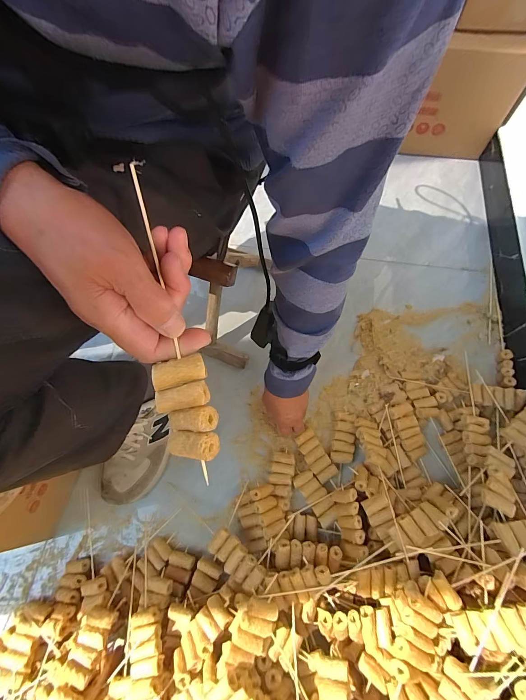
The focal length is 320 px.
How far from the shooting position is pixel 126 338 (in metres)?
0.209

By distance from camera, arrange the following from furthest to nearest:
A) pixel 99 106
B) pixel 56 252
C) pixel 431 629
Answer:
1. pixel 431 629
2. pixel 99 106
3. pixel 56 252

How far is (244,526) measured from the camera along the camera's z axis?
20.58 inches

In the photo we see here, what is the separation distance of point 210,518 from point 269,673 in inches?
8.26

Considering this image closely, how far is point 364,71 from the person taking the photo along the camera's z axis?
6.11 inches

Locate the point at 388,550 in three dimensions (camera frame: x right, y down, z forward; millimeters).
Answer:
(181, 290, 463)

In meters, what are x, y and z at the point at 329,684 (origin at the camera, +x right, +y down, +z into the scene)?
(0.078, 0.390, 0.373)

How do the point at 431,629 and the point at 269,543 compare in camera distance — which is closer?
the point at 431,629

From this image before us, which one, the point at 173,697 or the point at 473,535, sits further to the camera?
the point at 473,535

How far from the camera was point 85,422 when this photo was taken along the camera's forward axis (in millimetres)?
325

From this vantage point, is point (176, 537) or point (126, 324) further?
point (176, 537)

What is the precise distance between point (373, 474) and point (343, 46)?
1.752 ft

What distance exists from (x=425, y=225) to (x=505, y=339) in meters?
0.337

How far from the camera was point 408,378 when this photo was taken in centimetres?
61.3

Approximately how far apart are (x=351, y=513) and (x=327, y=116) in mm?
489

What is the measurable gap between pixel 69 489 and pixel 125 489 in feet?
0.386

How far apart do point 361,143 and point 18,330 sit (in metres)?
0.252

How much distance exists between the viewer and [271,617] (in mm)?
393

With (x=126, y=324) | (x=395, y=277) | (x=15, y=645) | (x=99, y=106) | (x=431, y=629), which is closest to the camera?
(x=126, y=324)

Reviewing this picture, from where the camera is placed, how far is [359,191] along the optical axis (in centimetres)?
23.2

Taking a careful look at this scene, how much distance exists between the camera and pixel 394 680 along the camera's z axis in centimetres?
36.7

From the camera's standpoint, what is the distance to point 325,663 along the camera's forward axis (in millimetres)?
386

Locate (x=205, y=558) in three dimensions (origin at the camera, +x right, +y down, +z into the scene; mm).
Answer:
(-92, 332, 510)
